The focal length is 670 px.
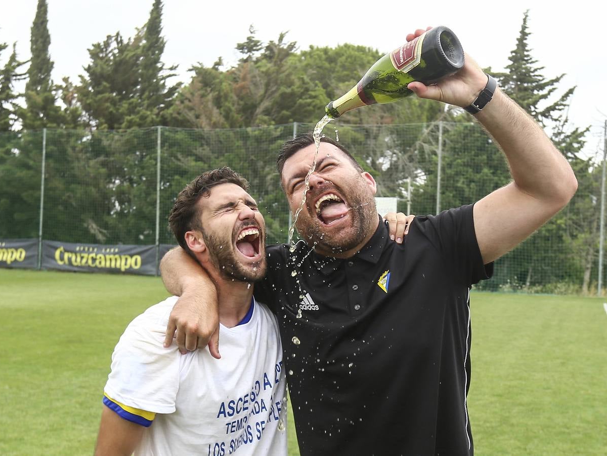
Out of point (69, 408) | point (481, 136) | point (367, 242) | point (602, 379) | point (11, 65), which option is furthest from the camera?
point (11, 65)

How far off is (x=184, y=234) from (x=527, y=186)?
4.99 feet

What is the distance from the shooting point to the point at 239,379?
8.37 ft

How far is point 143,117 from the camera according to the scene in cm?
3143

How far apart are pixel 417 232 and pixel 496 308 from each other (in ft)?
42.0

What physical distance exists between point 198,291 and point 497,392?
16.9 feet

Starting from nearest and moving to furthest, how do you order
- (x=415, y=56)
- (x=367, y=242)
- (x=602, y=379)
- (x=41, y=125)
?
1. (x=415, y=56)
2. (x=367, y=242)
3. (x=602, y=379)
4. (x=41, y=125)

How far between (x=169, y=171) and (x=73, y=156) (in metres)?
4.04

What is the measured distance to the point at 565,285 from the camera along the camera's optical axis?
61.4 feet

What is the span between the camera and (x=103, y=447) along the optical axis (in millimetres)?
2391

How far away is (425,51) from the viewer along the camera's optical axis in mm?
2217

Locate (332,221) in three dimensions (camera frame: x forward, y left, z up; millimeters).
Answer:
(2715, -116, 26)

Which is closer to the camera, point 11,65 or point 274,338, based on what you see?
point 274,338

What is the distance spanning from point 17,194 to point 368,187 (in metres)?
23.6

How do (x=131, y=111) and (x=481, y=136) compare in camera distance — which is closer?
(x=481, y=136)

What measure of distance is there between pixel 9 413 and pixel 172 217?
12.4 feet

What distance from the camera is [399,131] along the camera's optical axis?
66.8 feet

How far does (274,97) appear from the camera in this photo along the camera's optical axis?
3032cm

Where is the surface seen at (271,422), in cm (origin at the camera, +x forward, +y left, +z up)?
(270, 13, -79)

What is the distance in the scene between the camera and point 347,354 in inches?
97.2

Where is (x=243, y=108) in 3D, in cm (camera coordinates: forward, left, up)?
(3075, 277, 550)

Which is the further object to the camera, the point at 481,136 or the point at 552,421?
the point at 481,136

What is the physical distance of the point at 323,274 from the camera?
2702 millimetres
